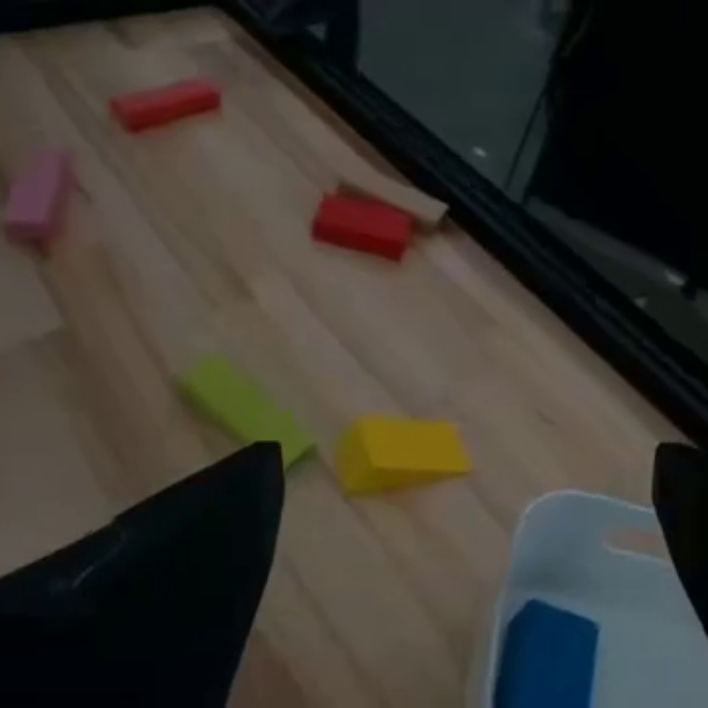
From the red block at (x=362, y=221), how far is the green bar at (x=246, y=410)? Round it.

Around 6 in.

farther from camera: the red block at (x=362, y=221) or the white tray?

The red block.

Would the yellow block at (x=402, y=449) go between two walls 0.7 in apart?

No.

